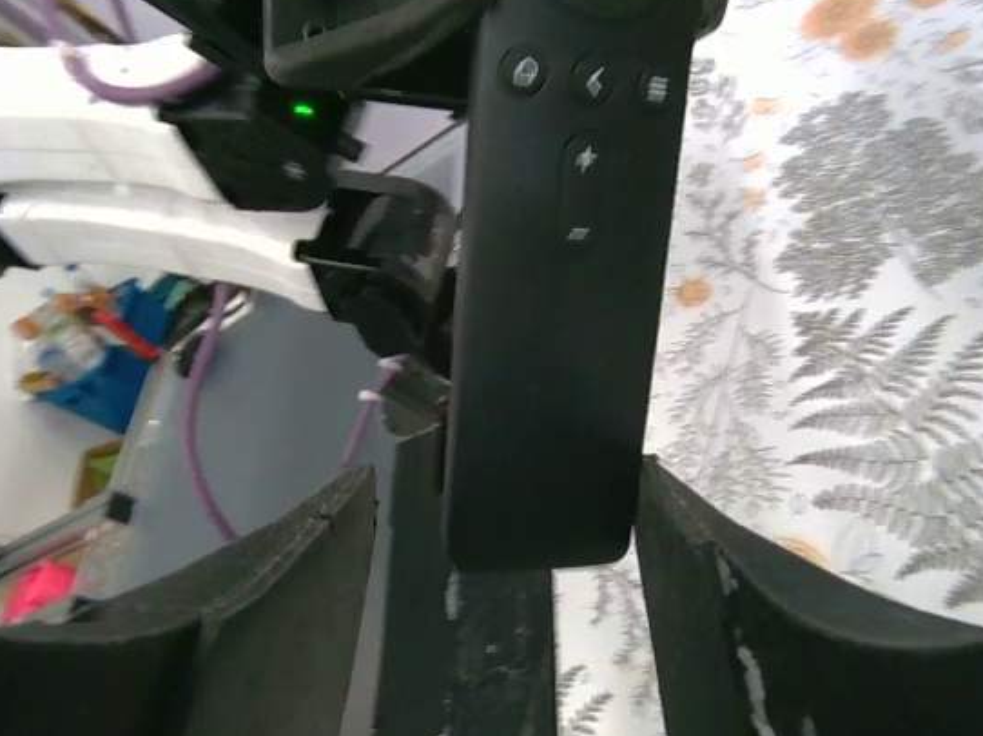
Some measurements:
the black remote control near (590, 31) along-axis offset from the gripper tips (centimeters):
3.8
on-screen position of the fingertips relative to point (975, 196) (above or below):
below
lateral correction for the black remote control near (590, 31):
right
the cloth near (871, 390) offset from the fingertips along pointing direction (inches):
4.8
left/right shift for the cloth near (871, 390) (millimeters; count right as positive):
161
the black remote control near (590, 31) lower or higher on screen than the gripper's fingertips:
higher
